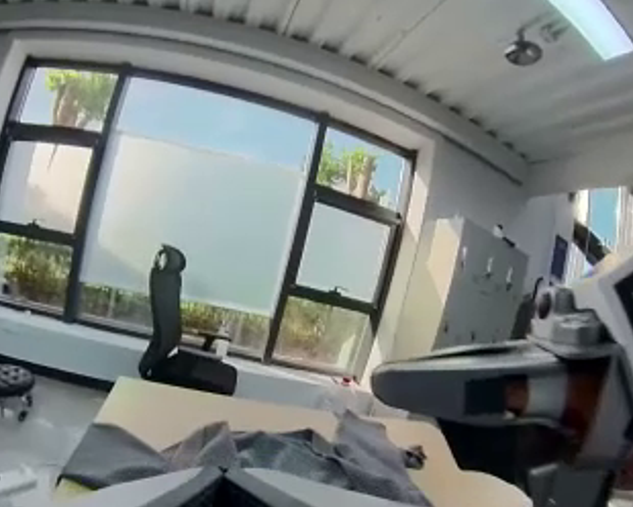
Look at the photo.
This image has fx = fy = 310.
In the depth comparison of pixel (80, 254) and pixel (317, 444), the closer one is pixel (317, 444).
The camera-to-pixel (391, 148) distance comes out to 2.85 m.
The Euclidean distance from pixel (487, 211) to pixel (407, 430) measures 2.56 m.
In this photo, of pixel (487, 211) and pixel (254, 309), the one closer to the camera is pixel (254, 309).
